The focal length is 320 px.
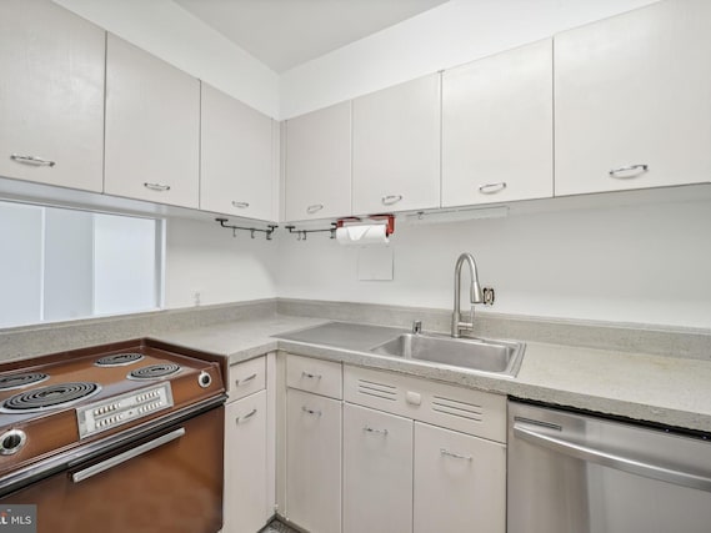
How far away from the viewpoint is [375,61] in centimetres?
181

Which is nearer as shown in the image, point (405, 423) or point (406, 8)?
point (405, 423)

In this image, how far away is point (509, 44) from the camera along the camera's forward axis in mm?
1490

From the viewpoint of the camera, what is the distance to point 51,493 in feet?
2.66

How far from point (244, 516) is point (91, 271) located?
5.70 ft

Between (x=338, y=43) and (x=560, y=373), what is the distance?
2.04 metres

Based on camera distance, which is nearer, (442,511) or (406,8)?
(442,511)

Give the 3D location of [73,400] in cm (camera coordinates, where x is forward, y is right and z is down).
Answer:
(91, -83, 39)

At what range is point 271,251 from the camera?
7.78 ft

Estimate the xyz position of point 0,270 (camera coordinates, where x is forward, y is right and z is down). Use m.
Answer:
(1.43, -1.64, 0.02)

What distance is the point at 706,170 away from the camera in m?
0.99

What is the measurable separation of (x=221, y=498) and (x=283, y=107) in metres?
2.21

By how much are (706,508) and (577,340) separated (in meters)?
0.70

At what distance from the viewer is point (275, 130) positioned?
1.93 meters

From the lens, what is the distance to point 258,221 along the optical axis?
1.88 metres

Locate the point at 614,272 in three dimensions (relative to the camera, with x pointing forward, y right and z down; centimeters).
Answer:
(141, 114, 3)

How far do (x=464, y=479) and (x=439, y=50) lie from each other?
1.93m

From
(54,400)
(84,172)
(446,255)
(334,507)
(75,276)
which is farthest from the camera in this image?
(75,276)

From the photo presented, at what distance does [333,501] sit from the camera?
1.40 meters

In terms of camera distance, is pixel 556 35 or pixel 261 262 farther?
pixel 261 262

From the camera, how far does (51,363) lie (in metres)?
1.25

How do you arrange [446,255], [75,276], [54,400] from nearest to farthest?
1. [54,400]
2. [446,255]
3. [75,276]

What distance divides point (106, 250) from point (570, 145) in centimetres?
234
